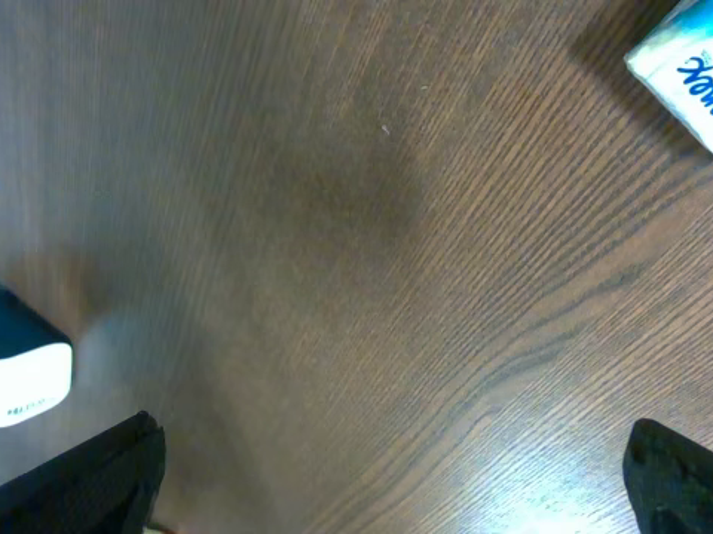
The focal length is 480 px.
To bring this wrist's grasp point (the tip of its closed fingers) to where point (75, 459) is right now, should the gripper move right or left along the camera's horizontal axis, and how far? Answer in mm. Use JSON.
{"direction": "left", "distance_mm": 49}

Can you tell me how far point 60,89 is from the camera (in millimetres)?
295

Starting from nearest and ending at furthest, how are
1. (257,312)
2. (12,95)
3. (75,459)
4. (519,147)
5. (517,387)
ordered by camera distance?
(75,459)
(519,147)
(517,387)
(257,312)
(12,95)

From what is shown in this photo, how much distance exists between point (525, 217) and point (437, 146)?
0.149ft

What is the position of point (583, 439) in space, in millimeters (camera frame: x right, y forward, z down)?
(104, 214, 80)

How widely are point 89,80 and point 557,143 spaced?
10.02 inches

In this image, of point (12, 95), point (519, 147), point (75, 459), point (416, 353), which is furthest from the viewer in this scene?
point (12, 95)

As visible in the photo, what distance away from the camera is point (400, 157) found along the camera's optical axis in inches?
8.03

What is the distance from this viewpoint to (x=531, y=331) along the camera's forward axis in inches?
8.09

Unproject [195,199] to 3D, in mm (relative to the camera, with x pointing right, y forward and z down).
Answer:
(-89, 275, -38)

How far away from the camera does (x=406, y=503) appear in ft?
0.958

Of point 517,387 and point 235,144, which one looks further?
point 235,144

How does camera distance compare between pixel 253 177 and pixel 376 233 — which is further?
pixel 253 177

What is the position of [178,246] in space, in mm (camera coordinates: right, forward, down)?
(-106, 299, -12)

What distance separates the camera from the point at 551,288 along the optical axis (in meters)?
0.193

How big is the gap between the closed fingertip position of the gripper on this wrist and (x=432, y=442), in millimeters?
181

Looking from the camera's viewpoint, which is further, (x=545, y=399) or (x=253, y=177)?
(x=253, y=177)

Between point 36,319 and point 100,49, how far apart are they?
0.839 ft

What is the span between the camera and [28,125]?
12.72 inches

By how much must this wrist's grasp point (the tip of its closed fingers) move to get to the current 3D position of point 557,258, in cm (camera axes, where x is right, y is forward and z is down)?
(7.4, 9.2, -3.8)

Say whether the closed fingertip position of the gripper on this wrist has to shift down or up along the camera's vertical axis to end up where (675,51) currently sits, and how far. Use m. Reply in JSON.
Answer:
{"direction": "up", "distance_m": 0.092}

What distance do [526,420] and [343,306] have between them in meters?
0.106

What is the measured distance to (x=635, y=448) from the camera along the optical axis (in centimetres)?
8.8

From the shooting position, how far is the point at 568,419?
214 mm

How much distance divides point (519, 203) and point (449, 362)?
0.088 m

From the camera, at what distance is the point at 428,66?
183 millimetres
